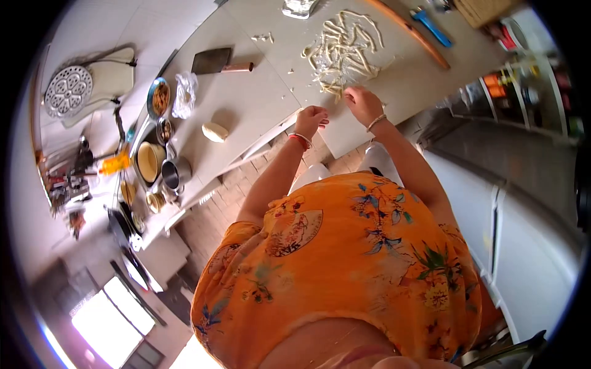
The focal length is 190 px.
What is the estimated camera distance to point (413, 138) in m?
1.106

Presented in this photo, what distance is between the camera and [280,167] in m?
0.427

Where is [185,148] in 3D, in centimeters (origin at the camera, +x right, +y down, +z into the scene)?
(-50.9, -16.3, 70.7)

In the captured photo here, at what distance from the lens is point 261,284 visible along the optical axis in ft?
0.597

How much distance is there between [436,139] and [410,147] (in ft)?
2.521

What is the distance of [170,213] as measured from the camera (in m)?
0.876

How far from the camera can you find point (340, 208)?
24.4cm

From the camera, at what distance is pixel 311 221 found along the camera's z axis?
234 millimetres

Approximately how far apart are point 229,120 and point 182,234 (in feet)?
8.049

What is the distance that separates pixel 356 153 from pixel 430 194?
97.9cm

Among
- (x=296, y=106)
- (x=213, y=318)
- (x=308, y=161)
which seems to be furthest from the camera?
(x=308, y=161)

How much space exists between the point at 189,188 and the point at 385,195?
80.2cm

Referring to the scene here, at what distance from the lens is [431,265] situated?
0.569ft

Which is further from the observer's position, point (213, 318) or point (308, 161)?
point (308, 161)

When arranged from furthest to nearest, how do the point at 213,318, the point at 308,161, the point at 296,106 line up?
the point at 308,161
the point at 296,106
the point at 213,318

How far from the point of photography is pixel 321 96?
50.8 cm

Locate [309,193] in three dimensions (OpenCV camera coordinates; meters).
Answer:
(0.012, 0.011, 0.267)

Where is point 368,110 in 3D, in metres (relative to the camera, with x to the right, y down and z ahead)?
(0.151, -0.169, 0.380)

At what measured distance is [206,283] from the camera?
0.627 feet

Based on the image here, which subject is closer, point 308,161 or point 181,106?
point 181,106

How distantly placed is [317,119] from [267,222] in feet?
0.984

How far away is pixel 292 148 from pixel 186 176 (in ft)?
1.921
